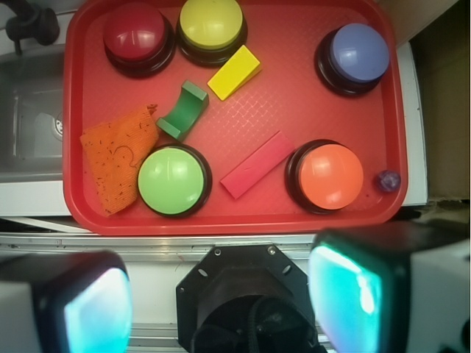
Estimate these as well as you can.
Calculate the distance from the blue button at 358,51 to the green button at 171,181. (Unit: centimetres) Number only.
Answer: 25.5
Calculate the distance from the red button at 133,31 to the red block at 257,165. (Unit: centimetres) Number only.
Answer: 20.6
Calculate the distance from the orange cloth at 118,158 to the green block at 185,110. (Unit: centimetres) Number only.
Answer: 9.2
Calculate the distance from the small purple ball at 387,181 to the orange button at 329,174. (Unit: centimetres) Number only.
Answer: 8.1
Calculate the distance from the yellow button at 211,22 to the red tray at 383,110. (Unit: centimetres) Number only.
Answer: 23.6
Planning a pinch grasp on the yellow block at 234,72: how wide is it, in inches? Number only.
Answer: 1.2
